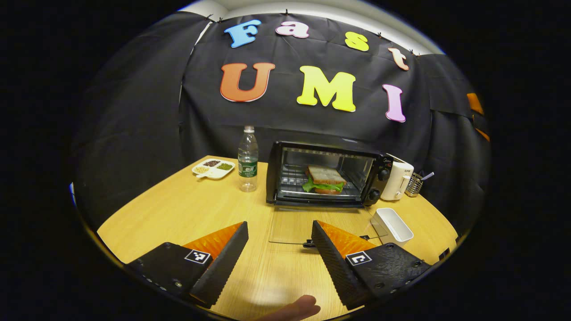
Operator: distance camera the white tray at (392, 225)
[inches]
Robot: 10.1 inches
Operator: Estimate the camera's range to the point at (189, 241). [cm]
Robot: 19.8 centimetres
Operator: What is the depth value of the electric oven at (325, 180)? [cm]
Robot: 35.1 centimetres
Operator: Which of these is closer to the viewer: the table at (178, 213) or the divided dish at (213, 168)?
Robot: the table
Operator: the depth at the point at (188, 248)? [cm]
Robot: 7.0 centimetres
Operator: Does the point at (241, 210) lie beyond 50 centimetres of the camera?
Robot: no
